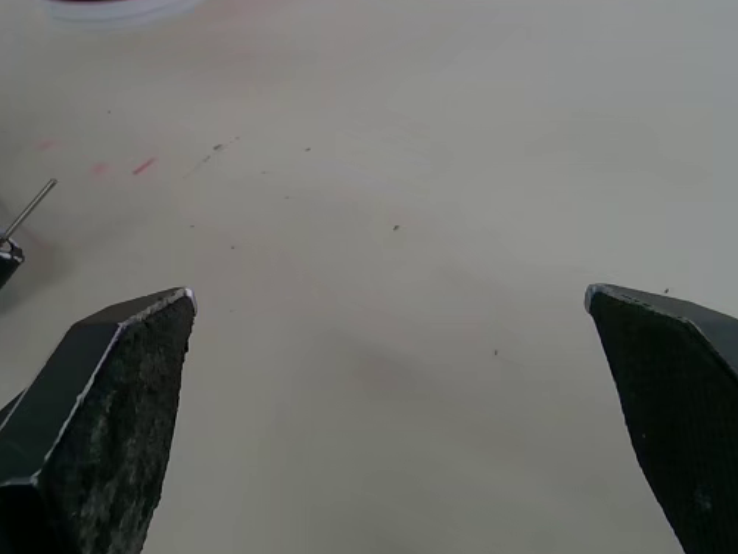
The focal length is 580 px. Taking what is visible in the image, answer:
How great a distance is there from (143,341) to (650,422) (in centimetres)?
7.3

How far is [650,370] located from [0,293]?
198 mm

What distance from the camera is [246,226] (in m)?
0.207

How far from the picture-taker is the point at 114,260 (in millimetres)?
199

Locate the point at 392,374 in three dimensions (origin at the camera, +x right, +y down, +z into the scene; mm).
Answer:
(7, 27, 162)

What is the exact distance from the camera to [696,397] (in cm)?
7.4

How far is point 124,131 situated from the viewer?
0.250 metres

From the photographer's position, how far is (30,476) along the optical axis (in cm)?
5.3

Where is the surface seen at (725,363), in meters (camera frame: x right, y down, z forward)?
(0.042, 0.010, 0.069)

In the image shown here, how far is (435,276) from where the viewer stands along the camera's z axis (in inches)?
7.33

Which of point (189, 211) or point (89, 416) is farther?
point (189, 211)

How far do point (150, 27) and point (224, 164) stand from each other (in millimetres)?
143

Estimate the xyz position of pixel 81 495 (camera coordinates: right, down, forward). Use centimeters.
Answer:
(-3.1, 2.3, 5.9)

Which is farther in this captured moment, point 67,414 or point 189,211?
point 189,211

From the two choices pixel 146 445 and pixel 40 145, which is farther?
pixel 40 145

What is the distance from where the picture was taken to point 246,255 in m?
0.197

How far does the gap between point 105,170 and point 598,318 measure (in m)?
0.205

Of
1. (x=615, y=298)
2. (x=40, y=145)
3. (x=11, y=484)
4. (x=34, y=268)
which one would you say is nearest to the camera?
(x=11, y=484)

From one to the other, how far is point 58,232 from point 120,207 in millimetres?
24

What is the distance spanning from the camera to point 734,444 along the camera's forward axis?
0.067m

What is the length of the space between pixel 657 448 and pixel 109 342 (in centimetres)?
7.6

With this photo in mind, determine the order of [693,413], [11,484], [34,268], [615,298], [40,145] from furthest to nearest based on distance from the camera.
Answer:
1. [40,145]
2. [34,268]
3. [615,298]
4. [693,413]
5. [11,484]

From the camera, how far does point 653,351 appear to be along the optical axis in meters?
0.084
